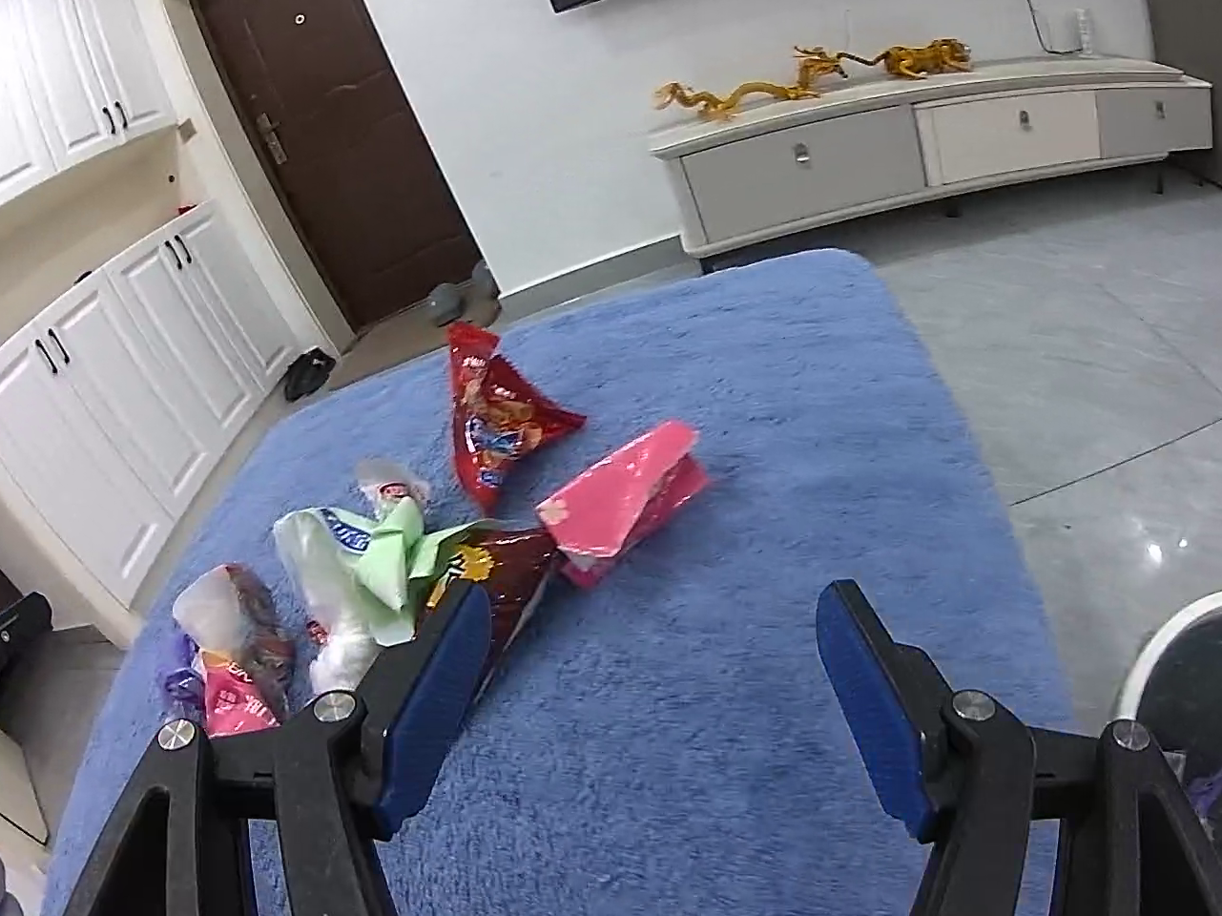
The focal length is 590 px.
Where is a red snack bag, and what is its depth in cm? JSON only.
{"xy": [497, 425], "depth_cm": 28.9}
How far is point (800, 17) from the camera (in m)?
1.231
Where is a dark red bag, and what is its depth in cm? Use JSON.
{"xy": [511, 587], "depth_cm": 21.4}
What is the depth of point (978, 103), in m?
1.107
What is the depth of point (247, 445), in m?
1.829
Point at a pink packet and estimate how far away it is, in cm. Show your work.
Location: (621, 501)
Edges: (598, 461), (651, 532)
Size in the image = sqrt((651 - 598)**2 + (532 - 461)**2) = 89 px
Physical size ~ 3.5 cm
Distance from the camera = focal length * physical size / size in the image = 590 * 3.5 / 89 = 23.2 cm
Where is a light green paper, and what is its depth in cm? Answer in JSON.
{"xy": [397, 558], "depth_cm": 21.2}
